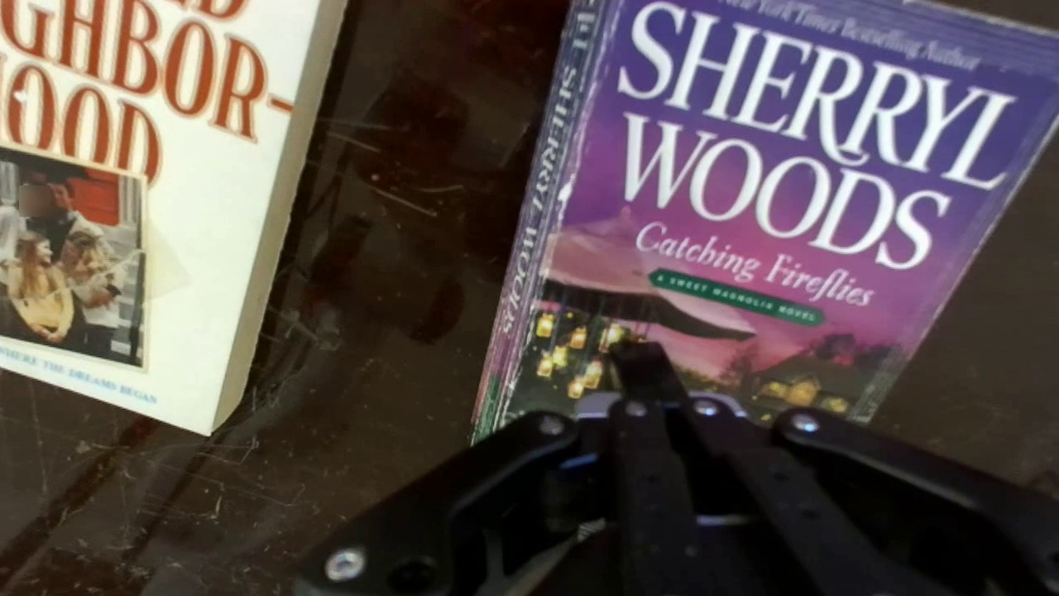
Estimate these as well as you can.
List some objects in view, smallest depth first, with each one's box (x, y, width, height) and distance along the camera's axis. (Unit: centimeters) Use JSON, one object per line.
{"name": "purple paperback book", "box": [475, 0, 584, 438], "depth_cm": 15.0}
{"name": "white paperback book", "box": [0, 0, 346, 435], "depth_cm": 15.2}

